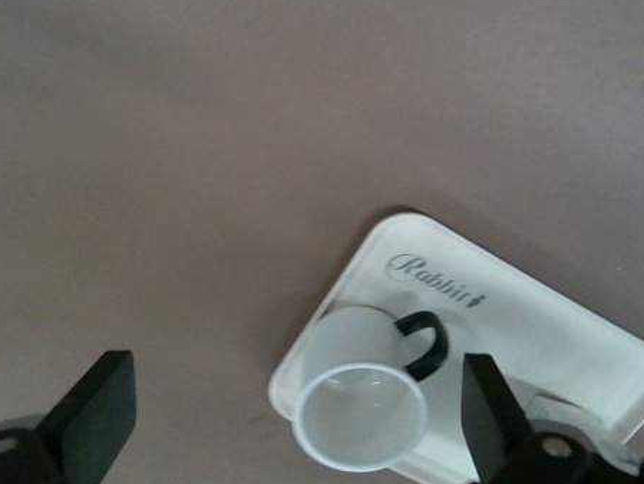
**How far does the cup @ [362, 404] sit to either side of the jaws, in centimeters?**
Estimate: 3.4 centimeters right.

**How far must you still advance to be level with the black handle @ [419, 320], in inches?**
Something like 10.6 inches.

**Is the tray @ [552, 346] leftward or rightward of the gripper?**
Right, I think.

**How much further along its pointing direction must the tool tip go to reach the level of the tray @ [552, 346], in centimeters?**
Close to 30.3 centimeters.

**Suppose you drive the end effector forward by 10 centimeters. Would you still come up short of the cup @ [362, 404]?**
yes

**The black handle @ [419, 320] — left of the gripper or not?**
no

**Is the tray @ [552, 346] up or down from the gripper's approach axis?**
In the gripper's frame, the vertical direction toward the tray @ [552, 346] is down.

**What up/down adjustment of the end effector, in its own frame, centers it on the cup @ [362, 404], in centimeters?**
The up/down move of the end effector in its own frame that lines it up with the cup @ [362, 404] is 15.6 centimeters down.

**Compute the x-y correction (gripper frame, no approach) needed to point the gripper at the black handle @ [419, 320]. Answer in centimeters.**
Move the gripper 7.8 centimeters right and 7.9 centimeters down.

